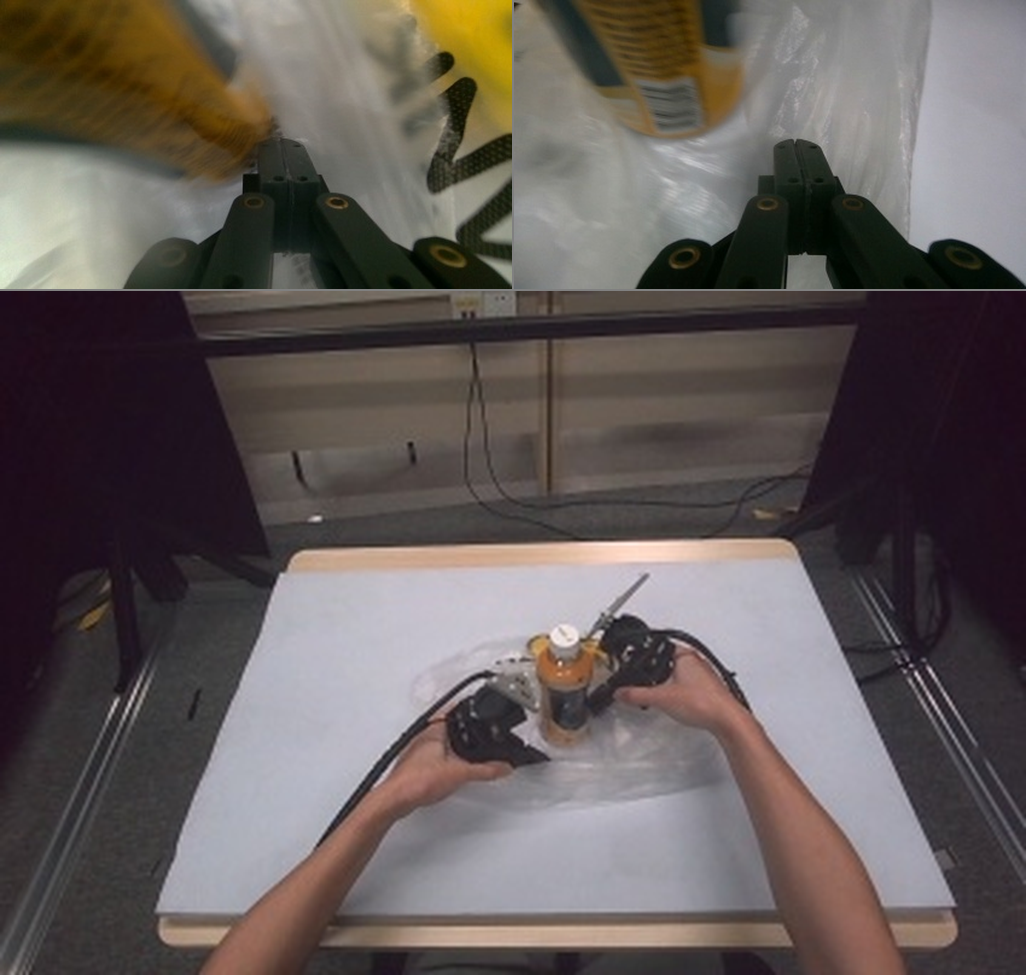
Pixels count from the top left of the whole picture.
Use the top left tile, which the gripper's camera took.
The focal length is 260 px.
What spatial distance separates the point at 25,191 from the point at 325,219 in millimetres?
153

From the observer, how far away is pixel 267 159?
92 mm

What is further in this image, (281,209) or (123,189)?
(123,189)

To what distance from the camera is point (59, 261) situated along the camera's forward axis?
4.95 inches

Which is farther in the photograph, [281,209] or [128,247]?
[128,247]

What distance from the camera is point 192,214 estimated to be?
135mm

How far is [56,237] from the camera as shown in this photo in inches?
5.11

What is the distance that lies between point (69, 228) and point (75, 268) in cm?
2.0

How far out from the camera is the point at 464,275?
0.159ft

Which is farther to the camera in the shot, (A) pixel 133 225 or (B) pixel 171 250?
(A) pixel 133 225

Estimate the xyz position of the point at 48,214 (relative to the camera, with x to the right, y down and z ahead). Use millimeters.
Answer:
(-106, 36, 132)

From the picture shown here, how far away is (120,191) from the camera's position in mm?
138

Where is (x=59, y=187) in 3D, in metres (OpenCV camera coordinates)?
(-0.102, 0.023, 0.136)

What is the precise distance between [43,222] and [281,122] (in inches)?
5.22

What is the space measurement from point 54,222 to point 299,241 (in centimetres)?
12.8

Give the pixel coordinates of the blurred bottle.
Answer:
(120, 91)

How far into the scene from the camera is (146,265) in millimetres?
52

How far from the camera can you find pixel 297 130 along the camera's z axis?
0.147m
